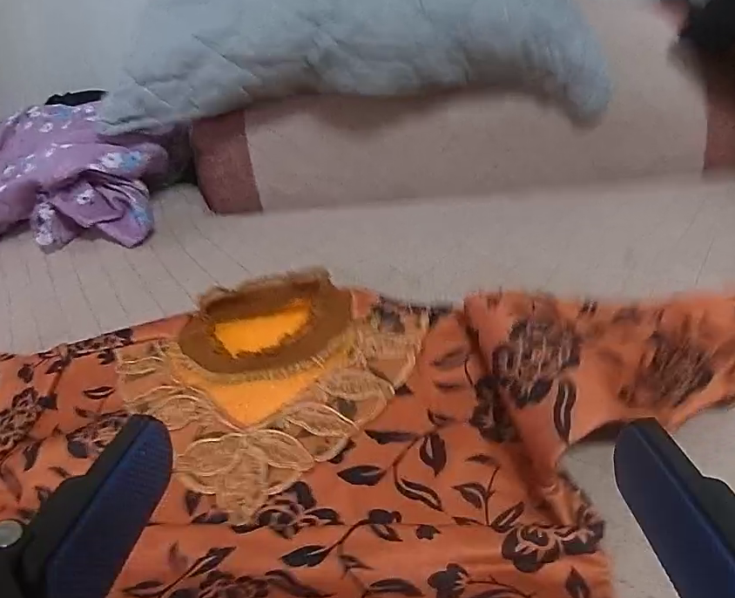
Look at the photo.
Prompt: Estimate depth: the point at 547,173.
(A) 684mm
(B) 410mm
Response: A

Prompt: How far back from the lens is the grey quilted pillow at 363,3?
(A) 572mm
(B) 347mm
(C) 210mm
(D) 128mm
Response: A

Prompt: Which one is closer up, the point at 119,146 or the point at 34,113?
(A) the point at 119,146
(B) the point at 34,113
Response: A

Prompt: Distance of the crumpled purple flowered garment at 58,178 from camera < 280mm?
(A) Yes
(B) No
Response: B

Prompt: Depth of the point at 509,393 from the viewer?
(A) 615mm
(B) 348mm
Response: B

